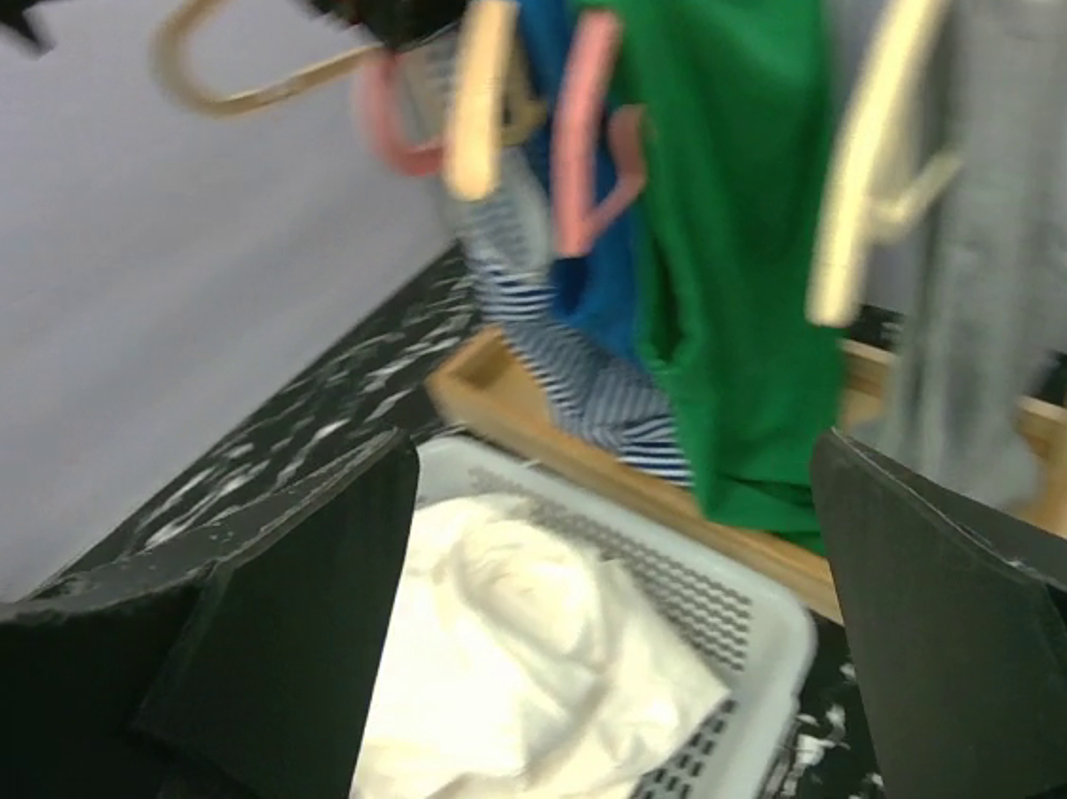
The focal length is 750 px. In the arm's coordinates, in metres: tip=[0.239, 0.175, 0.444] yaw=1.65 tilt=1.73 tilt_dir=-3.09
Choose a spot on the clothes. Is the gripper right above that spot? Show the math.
Clothes: pixel (608, 648)
Where the gripper would land: below the image
Error right in the image ~ -0.064 m
Error up in the image ~ 0.138 m
Image right, in the arm's axes = (cos(yaw), sin(yaw)) = (cos(1.65), sin(1.65)) = (-0.079, 0.997)
Image up, in the arm's axes = (-sin(yaw), cos(yaw)) = (-0.997, -0.079)
Move = error right * image right + error up * image up = -0.064 * (-0.079, 0.997) + 0.138 * (-0.997, -0.079) = (-0.133, -0.075) m
Target = tip + move = (0.239, 0.175) + (-0.133, -0.075) = (0.106, 0.100) m
Distance to move = sqrt((-0.133)**2 + (-0.075)**2) = 0.153 m
Lined up (within 0.02 m)? 0.153 >= 0.02, so no
